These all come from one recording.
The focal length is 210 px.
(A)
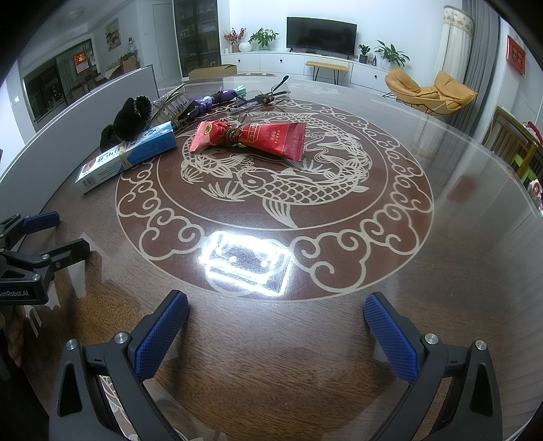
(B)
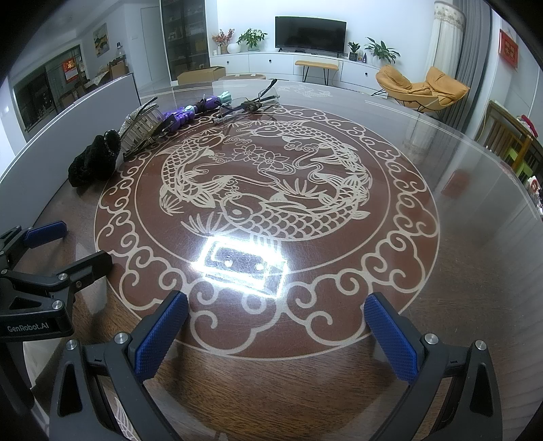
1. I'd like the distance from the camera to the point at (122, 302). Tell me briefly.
The camera is 4 inches from the point at (122, 302).
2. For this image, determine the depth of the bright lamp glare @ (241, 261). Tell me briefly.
5 inches or so.
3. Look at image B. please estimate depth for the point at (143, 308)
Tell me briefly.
4 inches.
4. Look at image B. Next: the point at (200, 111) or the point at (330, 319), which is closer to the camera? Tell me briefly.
Going with the point at (330, 319).
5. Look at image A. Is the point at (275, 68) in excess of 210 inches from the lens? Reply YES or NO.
NO
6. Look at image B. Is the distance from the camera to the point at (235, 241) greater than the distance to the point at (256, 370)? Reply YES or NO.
YES
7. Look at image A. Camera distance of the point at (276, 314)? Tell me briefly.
About 4 inches from the camera.
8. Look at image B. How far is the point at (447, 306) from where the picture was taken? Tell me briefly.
Approximately 4 inches.
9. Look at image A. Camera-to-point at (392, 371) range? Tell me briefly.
I'd estimate 3 inches.
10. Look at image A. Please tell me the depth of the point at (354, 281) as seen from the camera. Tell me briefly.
I'd say 5 inches.
